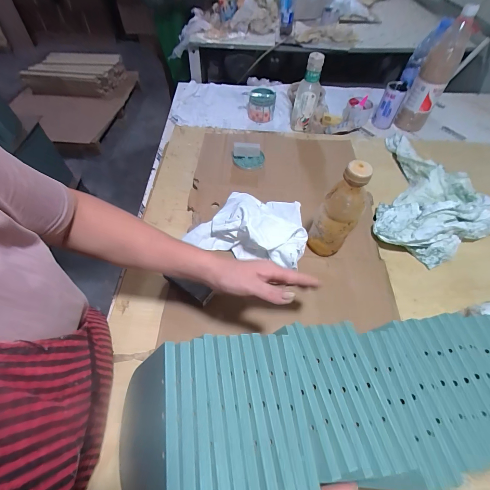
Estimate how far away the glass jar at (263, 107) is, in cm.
86.2
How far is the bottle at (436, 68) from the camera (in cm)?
75.7
